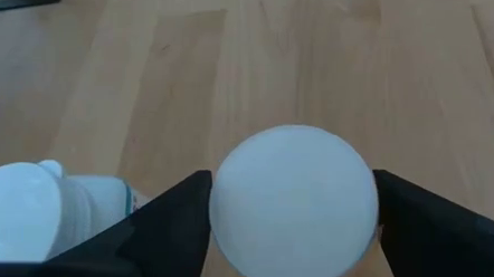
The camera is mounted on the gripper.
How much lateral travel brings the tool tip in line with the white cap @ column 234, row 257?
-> 1.6cm to the left
